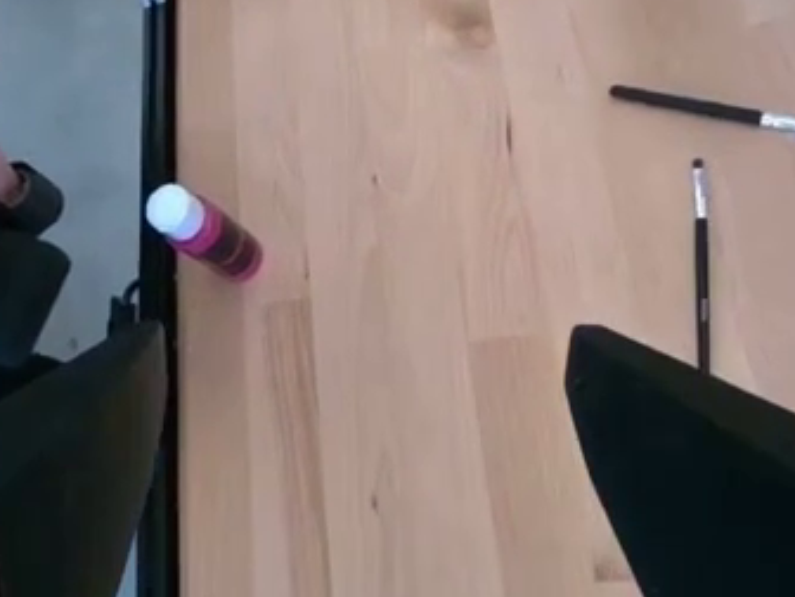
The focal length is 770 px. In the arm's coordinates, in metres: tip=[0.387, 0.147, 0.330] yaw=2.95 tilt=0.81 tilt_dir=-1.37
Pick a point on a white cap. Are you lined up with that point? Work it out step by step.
White cap: at (176, 212)
Going straight down, the gripper lands at: (560, 480)
Gap right in the picture ≈ -0.181 m
Gap up in the picture ≈ 0.139 m
Picture right, in the arm's axes = (cos(yaw), sin(yaw)) = (cos(2.95), sin(2.95)) = (-0.982, 0.190)
Picture up, in the arm's axes = (-sin(yaw), cos(yaw)) = (-0.190, -0.982)
Move = gap right · picture right + gap up · picture up = -0.181 · (-0.982, 0.190) + 0.139 · (-0.190, -0.982) = (0.151, -0.171) m
New position = tip + move = (0.387, 0.147) + (0.151, -0.171) = (0.538, -0.024) m
Length of the move = √(0.151² + (-0.171)²) = 0.228 m
Lined up (within 0.02 m)? 0.228 ≥ 0.02, so no
